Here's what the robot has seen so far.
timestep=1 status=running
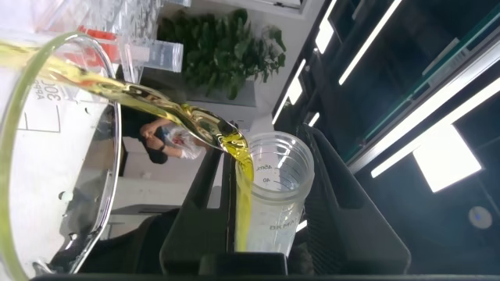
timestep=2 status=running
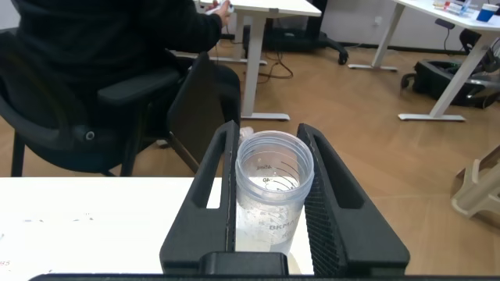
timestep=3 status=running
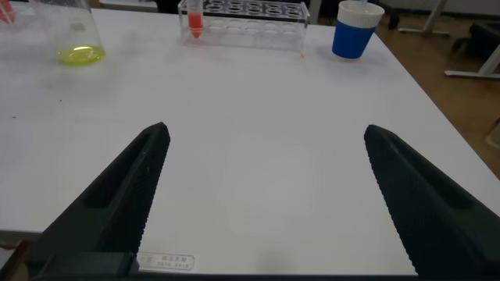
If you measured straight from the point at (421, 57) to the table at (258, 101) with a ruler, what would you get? 2.52 meters
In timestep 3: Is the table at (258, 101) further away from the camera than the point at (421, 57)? no
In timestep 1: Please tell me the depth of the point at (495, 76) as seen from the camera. 2.11 meters
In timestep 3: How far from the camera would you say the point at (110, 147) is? 0.30 meters
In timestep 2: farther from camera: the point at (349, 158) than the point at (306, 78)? no
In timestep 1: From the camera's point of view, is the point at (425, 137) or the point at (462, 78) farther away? the point at (425, 137)
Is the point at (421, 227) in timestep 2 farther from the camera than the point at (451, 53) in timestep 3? no
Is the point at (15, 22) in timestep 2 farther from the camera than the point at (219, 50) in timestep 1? no
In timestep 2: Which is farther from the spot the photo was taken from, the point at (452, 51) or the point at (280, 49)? the point at (452, 51)
